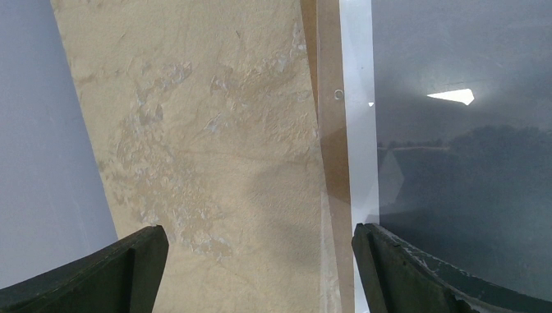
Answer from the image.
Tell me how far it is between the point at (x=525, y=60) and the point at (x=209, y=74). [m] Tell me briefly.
About 0.138 m, straight-line.
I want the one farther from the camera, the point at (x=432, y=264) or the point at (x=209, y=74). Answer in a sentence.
The point at (x=209, y=74) is the farther one.
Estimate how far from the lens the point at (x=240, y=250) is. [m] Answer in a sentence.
That's 0.201 m.
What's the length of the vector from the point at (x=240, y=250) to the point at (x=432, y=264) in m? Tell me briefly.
0.126 m or so.
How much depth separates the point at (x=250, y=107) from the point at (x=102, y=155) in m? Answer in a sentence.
I'd say 0.086 m.
